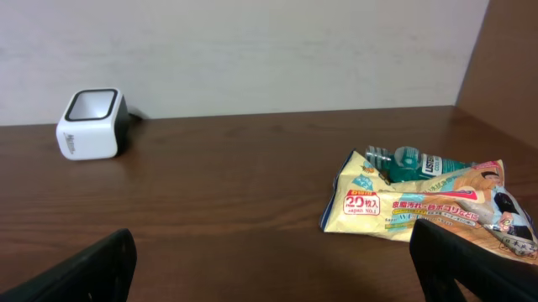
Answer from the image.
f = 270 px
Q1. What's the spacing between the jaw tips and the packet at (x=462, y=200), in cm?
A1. Measured at the fingertips, my distance to the packet at (x=462, y=200) is 26.7 cm.

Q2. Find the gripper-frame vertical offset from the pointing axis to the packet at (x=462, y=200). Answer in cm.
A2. The gripper's vertical error to the packet at (x=462, y=200), expressed in its own frame, is 8.9 cm down.

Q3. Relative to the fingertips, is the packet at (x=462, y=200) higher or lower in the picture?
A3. In the picture, the packet at (x=462, y=200) appears higher than the fingertips.

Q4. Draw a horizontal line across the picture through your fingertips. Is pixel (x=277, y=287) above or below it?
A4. Pixel (x=277, y=287) appears below the fingertips in the picture.

